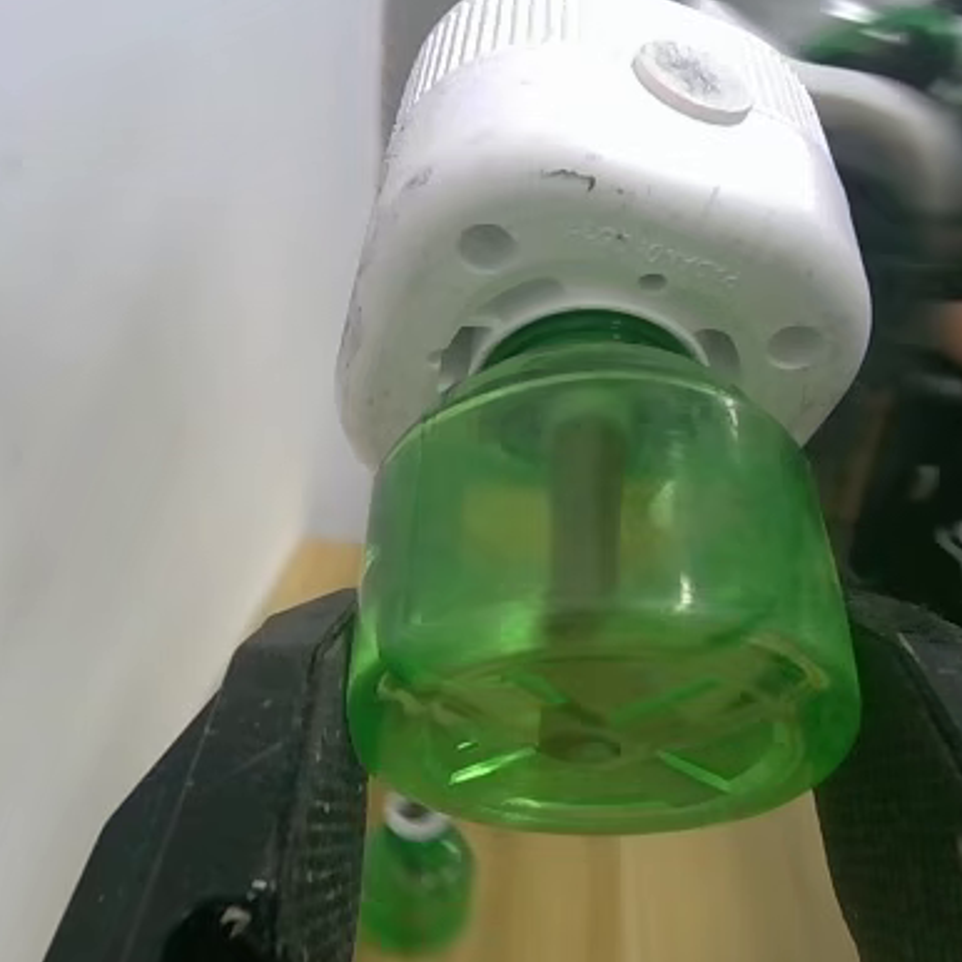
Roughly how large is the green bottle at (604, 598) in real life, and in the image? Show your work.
Actual size ≈ 4.8 cm
Edge pixels: (604, 312), (604, 831)
Size in the image = 831 - 312 = 519 px
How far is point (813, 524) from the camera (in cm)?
8.2
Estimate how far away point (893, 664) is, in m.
0.075
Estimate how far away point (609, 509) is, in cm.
7.5
